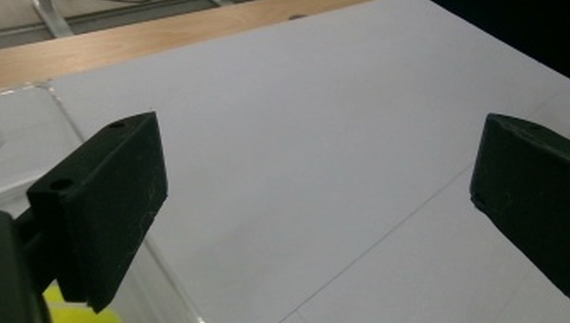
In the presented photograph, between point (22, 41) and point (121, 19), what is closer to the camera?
point (22, 41)

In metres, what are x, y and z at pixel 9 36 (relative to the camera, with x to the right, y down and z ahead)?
(-1.102, -0.501, 1.483)

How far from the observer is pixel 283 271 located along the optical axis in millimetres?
247

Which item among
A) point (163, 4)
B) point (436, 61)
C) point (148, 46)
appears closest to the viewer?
point (148, 46)

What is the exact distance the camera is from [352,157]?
335mm

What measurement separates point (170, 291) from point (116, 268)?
16.5 cm

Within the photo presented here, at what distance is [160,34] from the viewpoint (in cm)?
46.5

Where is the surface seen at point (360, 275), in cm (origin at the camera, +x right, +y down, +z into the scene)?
(5.3, 8.0, 25.4)

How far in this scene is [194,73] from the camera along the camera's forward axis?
0.38 meters

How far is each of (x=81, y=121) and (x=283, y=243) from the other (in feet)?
0.66

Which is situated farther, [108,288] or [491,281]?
[491,281]

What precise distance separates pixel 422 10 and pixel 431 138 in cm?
34.2

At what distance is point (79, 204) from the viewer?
65 mm

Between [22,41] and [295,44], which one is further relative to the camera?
[22,41]

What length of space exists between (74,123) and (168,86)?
0.09m

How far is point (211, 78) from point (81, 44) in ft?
0.55

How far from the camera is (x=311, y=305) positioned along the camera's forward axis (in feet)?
0.77

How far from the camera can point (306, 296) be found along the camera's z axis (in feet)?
0.78

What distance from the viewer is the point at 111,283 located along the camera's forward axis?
0.07m

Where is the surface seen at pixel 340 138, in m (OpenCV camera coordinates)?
(0.054, -0.022, 0.350)

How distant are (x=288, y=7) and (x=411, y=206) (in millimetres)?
405

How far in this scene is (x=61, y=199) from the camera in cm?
6.3

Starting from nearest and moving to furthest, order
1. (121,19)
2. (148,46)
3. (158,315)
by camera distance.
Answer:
(158,315) < (148,46) < (121,19)
